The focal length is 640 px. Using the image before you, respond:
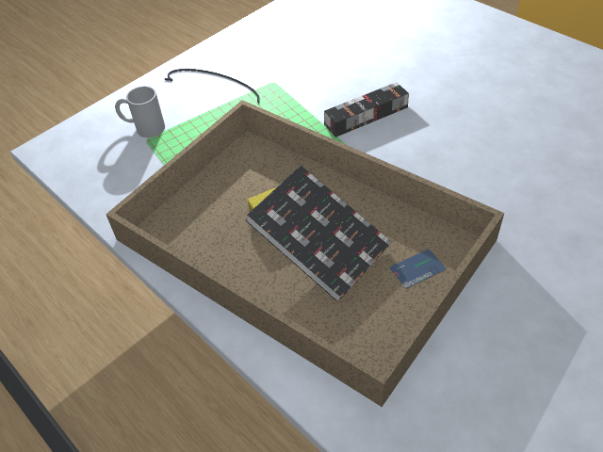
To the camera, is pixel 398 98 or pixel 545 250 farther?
pixel 398 98

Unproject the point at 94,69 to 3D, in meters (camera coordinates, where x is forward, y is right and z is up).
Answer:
(2.673, -0.872, 0.662)

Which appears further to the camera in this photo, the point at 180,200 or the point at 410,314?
the point at 180,200

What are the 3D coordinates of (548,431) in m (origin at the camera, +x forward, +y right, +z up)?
(0.951, 0.362, -0.302)

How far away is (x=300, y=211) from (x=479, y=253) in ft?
1.04

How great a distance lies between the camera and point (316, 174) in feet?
4.34

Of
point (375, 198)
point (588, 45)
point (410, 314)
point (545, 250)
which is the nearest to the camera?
point (410, 314)

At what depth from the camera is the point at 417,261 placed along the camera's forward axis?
3.813 ft

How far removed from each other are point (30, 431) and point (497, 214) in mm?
1276

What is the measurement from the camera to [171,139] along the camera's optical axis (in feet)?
4.67

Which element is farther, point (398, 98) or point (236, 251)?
point (398, 98)

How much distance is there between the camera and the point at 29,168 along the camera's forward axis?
1.39 m

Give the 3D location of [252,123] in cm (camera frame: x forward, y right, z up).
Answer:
(139.7, -10.6, 22.4)

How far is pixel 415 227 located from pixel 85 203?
66.9 centimetres

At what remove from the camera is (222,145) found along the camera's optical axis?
1377mm

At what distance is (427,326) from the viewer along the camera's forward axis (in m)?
1.00

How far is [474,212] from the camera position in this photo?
3.807ft

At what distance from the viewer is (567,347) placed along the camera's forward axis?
103.9cm

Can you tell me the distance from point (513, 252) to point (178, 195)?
657 millimetres

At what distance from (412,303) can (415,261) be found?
0.09 metres

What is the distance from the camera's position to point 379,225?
1.22 metres

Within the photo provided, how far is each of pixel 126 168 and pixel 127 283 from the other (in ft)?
2.11

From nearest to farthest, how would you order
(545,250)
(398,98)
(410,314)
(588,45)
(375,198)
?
(410,314)
(545,250)
(375,198)
(398,98)
(588,45)
